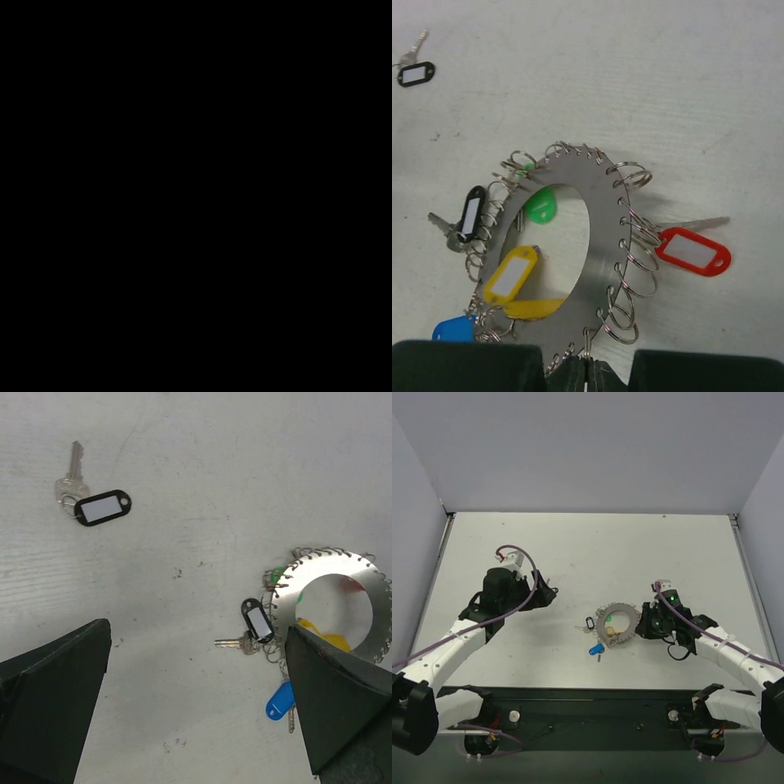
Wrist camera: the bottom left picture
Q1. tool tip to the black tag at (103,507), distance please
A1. 16.1cm

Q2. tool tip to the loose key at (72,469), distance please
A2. 18.3cm

